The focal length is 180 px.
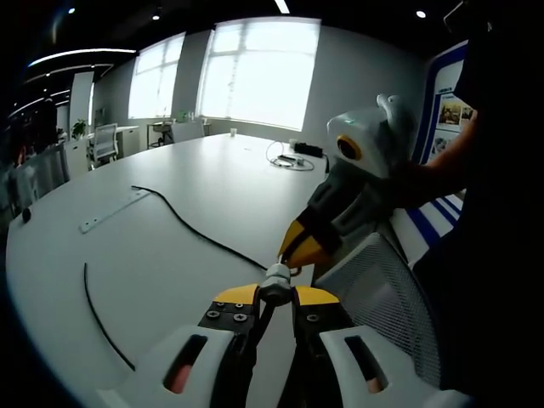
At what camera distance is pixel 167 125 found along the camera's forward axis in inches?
97.07

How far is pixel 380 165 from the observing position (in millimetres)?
128

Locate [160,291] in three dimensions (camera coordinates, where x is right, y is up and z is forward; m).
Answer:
(-0.204, -0.152, 0.245)

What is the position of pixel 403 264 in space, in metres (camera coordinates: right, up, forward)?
(0.169, -0.078, 0.184)

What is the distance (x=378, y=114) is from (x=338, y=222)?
10.9cm

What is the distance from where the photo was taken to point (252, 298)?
0.09m

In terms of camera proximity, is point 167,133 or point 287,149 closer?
point 287,149

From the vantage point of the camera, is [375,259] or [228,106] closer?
[375,259]

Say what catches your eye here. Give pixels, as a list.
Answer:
- cable gland [275,280]

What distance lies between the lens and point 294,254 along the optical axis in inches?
7.14

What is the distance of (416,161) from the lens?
1576 millimetres

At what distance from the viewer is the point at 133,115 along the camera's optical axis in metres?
2.94

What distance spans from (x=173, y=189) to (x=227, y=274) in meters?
0.41

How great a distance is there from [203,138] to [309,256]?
1.69 meters

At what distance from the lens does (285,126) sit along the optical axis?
2.29 m

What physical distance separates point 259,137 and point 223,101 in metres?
0.87

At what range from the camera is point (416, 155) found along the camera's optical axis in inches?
62.22

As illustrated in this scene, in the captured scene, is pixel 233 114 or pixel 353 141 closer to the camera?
pixel 353 141
